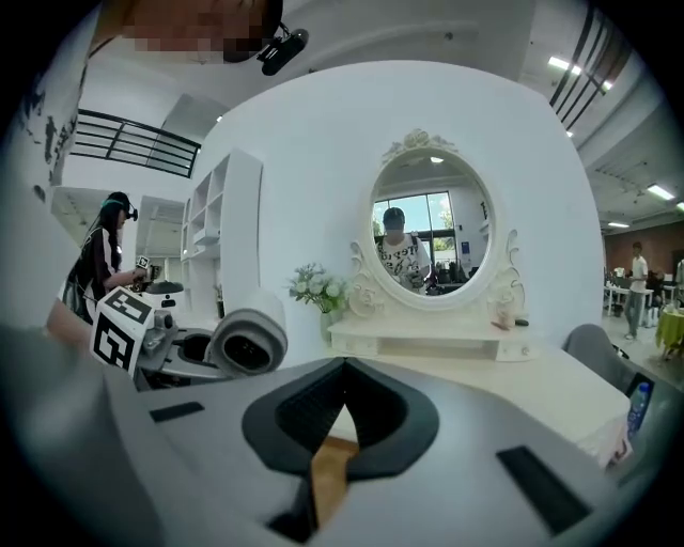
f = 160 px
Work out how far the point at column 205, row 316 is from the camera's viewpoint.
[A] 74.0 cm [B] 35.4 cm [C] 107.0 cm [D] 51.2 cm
C
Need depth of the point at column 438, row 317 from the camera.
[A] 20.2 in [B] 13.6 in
A
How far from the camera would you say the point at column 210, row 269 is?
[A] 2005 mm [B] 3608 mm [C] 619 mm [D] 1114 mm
D
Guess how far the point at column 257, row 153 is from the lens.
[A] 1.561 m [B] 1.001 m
B
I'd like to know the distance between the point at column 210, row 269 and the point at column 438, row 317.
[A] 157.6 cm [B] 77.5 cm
A
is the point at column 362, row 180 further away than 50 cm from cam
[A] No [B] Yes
B
